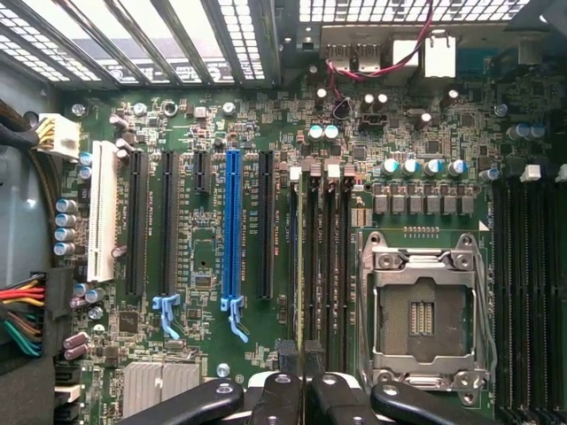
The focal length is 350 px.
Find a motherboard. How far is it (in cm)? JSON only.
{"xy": [365, 220], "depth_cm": 21.8}
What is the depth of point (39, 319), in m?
0.201
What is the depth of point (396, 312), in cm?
21.2
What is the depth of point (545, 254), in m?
0.213
